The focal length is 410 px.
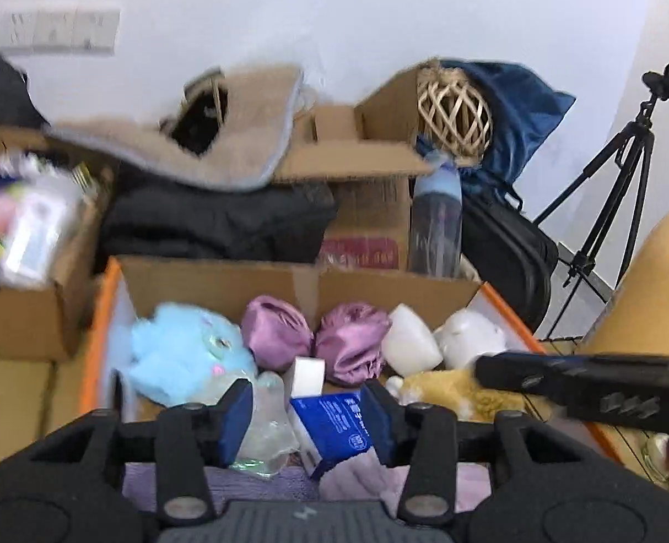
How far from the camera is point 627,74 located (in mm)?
993

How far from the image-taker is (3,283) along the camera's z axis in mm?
204

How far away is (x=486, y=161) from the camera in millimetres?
785

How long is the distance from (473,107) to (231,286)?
637 mm

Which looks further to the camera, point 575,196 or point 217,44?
point 575,196

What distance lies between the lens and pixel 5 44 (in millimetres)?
510

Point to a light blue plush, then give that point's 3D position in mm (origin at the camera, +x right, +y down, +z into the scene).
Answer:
[182,355], at (-97, 54, 249)

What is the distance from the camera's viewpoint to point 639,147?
0.756 m

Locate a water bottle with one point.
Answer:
(436,217)

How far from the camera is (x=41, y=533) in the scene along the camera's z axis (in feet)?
0.133

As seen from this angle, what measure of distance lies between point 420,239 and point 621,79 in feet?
3.690

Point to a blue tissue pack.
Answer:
(334,423)

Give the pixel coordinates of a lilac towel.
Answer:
(211, 481)

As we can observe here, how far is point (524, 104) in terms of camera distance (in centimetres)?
74.5

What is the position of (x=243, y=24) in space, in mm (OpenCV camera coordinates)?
(-166, -475, 672)

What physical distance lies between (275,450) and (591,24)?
1304mm

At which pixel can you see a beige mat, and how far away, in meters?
(221, 151), 0.423 meters

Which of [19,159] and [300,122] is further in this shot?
[300,122]

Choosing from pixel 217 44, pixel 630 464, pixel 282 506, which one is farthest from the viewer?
pixel 217 44

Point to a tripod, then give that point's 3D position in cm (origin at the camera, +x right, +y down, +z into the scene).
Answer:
[609, 211], at (69.4, -15.6, 86.0)

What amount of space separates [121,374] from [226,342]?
78 mm

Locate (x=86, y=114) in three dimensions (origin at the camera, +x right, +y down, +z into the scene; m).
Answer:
(-0.483, -0.318, 0.663)

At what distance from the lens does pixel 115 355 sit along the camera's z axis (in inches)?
8.51
